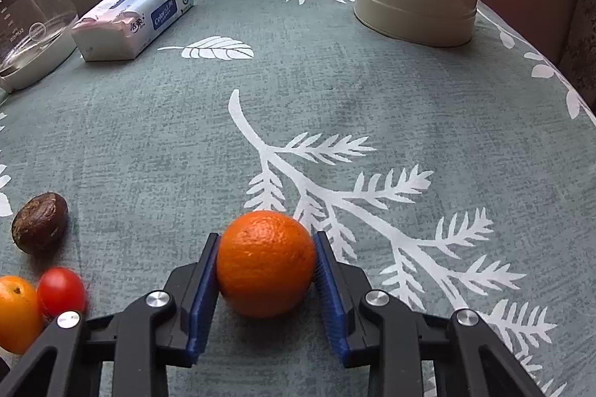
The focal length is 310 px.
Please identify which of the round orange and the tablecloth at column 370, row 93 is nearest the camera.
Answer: The round orange.
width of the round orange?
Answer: Roughly 1.3 inches.
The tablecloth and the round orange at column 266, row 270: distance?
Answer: Roughly 5.4 inches.
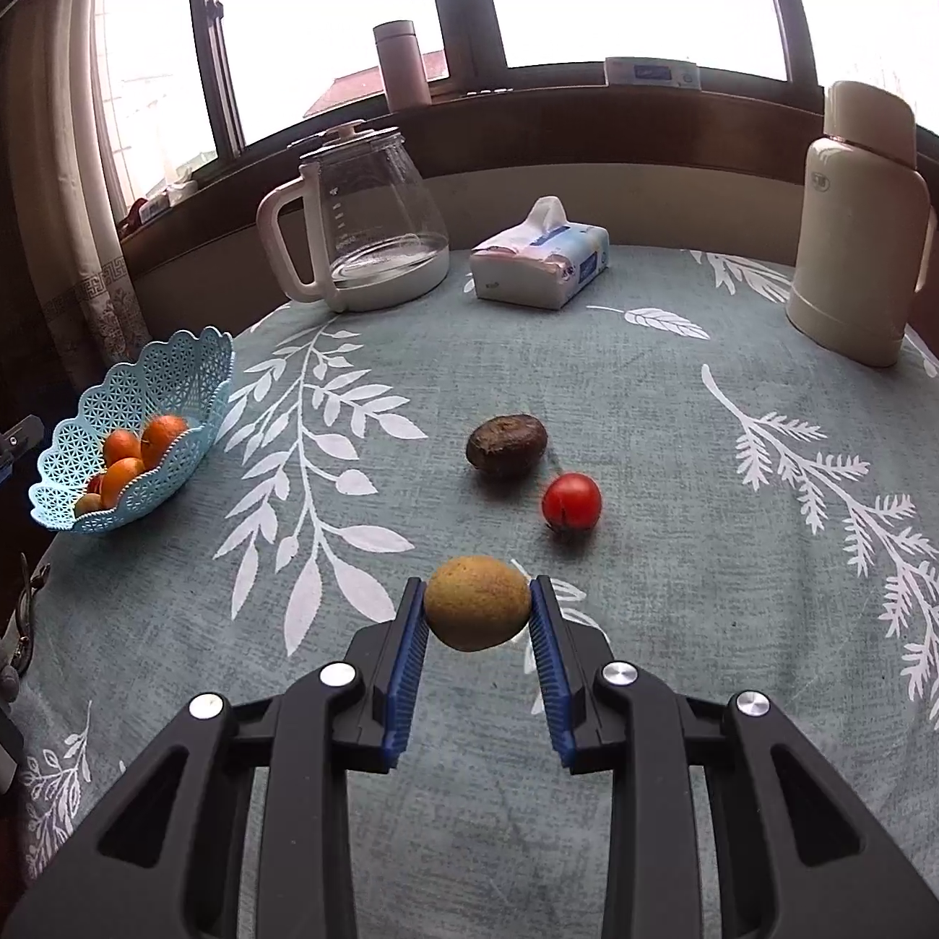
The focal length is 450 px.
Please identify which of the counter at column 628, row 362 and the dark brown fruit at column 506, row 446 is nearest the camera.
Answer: The dark brown fruit.
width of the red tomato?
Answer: Roughly 1.1 inches.
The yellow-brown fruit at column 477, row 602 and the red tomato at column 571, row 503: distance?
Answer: Roughly 3.7 inches.
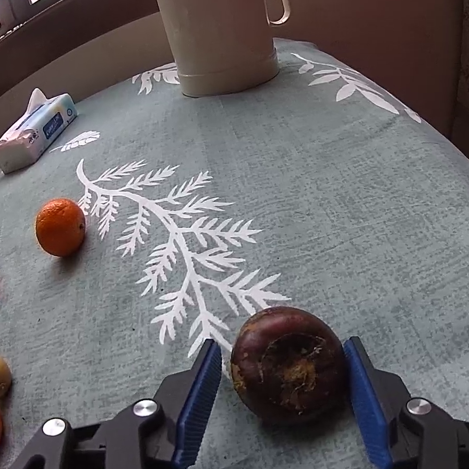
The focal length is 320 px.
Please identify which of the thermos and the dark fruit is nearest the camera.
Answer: The dark fruit.
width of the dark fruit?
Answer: Roughly 1.6 inches.
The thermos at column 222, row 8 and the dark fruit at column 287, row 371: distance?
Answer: Roughly 13.3 inches.
